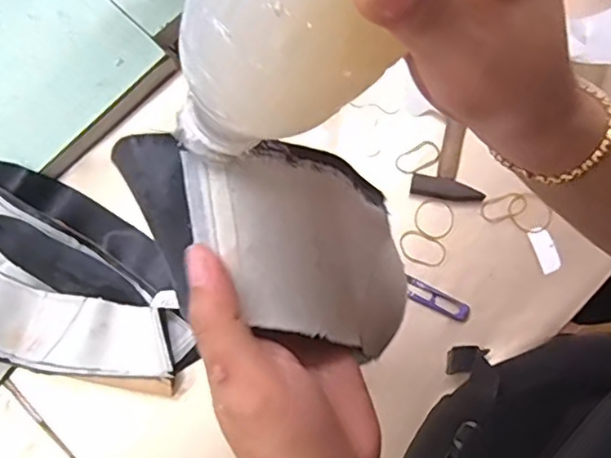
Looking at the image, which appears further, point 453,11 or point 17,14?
point 17,14

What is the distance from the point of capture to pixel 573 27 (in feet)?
2.36

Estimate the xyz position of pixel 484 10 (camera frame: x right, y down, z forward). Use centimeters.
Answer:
(5.3, -6.5, 18.1)

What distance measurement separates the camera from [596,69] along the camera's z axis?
0.69 m

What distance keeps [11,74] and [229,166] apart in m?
0.59

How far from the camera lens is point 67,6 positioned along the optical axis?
0.74 meters

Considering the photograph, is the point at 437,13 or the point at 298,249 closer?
the point at 437,13

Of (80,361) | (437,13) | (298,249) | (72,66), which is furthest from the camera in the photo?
(72,66)

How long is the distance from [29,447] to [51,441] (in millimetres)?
21

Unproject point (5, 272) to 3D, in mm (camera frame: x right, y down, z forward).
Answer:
(-317, 46, 644)

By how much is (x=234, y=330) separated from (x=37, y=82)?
0.61 metres

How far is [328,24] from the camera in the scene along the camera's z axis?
16.8 centimetres

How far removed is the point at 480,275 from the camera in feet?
2.16

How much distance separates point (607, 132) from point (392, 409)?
45.8 centimetres

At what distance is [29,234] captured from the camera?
0.63m

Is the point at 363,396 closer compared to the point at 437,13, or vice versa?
the point at 437,13

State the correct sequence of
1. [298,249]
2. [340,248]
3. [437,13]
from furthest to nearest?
[340,248] > [298,249] > [437,13]

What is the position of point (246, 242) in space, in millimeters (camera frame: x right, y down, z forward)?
(-23, 5, 240)

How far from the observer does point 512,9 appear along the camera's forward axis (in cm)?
18.7

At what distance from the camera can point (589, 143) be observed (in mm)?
241

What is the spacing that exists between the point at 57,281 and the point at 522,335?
0.49 meters

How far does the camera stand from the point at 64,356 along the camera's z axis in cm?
61.2

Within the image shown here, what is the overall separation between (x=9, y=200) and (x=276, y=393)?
55.3 cm
